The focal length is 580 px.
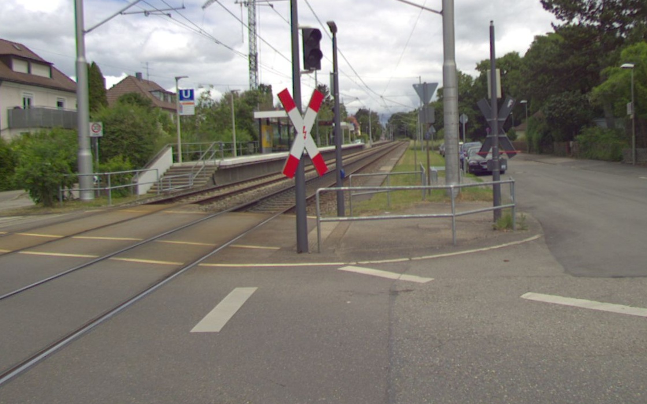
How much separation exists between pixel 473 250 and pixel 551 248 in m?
1.23

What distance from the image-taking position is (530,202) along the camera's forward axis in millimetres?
16357

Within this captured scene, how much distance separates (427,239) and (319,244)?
6.03ft

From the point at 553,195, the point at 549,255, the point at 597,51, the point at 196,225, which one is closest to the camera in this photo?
the point at 549,255

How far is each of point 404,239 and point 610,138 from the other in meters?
30.5

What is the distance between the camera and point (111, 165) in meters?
20.7

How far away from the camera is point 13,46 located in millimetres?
49114

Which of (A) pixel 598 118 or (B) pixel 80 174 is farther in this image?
(A) pixel 598 118

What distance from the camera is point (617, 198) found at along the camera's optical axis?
15430 mm

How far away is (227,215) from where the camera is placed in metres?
14.1

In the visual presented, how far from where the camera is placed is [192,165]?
28.0 metres

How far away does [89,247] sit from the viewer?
9.93 metres

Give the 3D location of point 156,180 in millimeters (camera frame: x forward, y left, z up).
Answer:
(26082, 7243, 975)

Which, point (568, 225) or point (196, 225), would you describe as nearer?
point (568, 225)

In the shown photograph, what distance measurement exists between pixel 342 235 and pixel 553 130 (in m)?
36.6

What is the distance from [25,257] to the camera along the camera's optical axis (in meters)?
9.27

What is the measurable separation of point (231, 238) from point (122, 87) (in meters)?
64.6

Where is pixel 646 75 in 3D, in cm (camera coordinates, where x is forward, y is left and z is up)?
(2681, -1602, 607)

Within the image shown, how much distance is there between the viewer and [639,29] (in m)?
34.1

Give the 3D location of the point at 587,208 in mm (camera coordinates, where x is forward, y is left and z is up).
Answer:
(13930, -6629, -159)

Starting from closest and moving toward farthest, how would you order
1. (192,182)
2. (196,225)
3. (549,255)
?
(549,255)
(196,225)
(192,182)

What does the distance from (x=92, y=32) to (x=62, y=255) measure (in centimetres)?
1179
